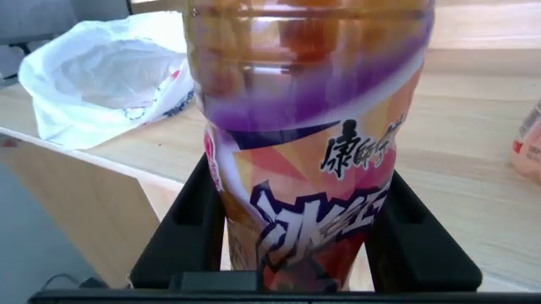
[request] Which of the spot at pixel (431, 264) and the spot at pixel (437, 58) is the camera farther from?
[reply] the spot at pixel (437, 58)
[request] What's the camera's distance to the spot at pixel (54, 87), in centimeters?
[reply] 50.2 cm
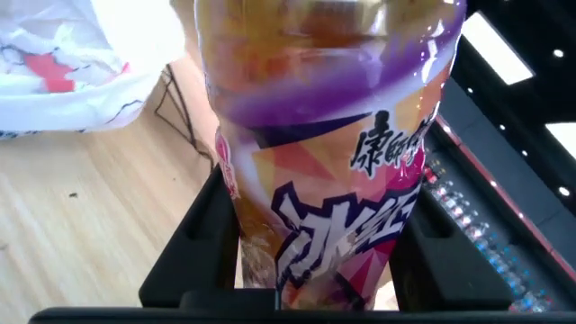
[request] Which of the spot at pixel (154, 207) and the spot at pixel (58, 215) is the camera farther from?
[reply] the spot at pixel (154, 207)
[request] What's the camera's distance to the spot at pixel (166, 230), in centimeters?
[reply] 28.8 cm
